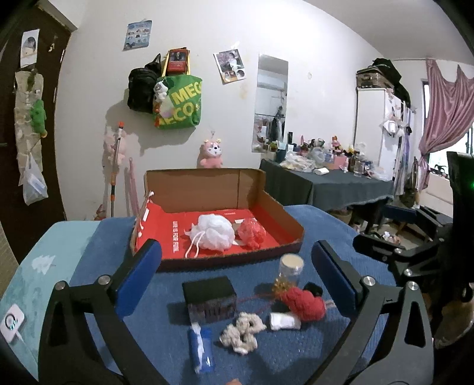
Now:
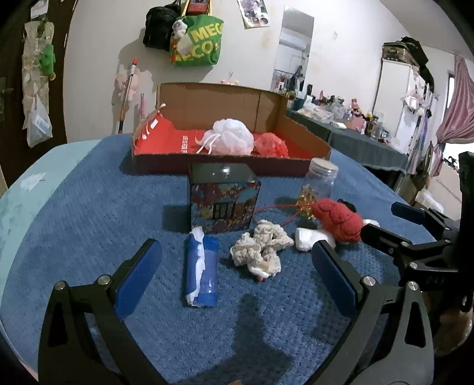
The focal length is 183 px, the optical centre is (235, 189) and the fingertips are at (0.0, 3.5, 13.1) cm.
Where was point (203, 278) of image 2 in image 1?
[203, 357]
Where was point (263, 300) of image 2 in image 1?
[245, 367]
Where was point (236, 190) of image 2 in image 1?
[218, 302]
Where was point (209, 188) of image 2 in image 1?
[200, 303]
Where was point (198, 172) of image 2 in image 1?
[190, 291]
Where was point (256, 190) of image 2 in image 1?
[233, 298]
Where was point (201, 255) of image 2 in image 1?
[200, 343]
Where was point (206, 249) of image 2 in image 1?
[203, 338]
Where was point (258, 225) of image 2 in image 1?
[238, 318]
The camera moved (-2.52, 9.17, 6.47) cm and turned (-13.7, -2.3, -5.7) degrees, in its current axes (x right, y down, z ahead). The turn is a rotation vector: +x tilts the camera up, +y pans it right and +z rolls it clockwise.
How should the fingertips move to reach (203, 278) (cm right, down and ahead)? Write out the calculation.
In image 1: (203, 357)
Lens distortion: too large to triangulate
Estimated depth ≈ 13.5 cm
Right of the camera ≈ -2.6 cm
Down from the camera ≈ 7.3 cm
From the fingertips = (right, down, depth) - fingertips = (-2.6, 7.3, 13.5) - (0.0, 3.5, 13.1) = (-2.6, 3.8, 0.4) cm
Between the fingers? no
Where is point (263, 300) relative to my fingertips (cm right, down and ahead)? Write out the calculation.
In image 1: (245, 367)
Lens distortion: too large to triangulate
Estimated depth ≈ 13.5 cm
Right of the camera ≈ 2.4 cm
Down from the camera ≈ 9.6 cm
From the fingertips = (right, down, depth) - fingertips = (2.4, 9.6, 13.5) - (0.0, 3.5, 13.1) = (2.4, 6.1, 0.4) cm
Between the fingers? no
